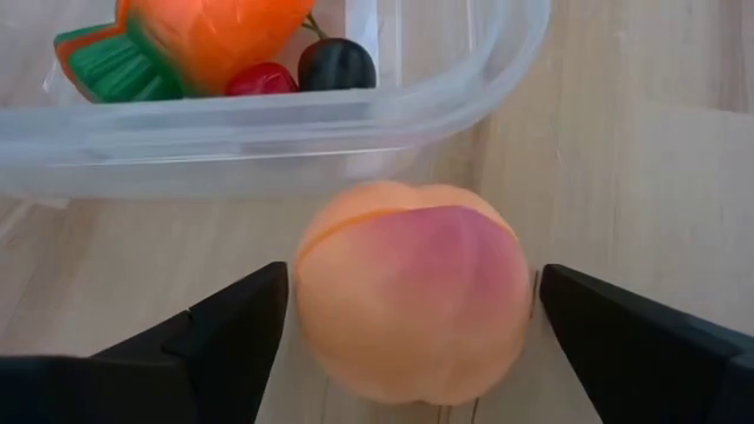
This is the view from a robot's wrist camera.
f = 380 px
From the camera's perspective, should a hand pushing the orange carrot at (212, 34) sideways away from the gripper start on its right or left side? right
Hauling the orange carrot at (212, 34) over to the peach-pink ball at (410, 299), which side of the orange carrot at (212, 34) is the leading side, right or left? right
